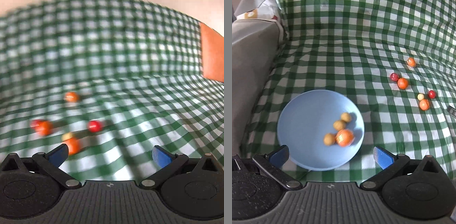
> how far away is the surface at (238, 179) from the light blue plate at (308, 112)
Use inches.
10.5
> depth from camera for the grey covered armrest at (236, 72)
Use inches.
8.2
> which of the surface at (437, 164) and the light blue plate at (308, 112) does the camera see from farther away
light blue plate at (308, 112)
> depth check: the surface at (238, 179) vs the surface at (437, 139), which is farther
surface at (437, 139)
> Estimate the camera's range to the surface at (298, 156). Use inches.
9.7
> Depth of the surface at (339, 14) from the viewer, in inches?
16.7
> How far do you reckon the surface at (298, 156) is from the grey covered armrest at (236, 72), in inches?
9.4
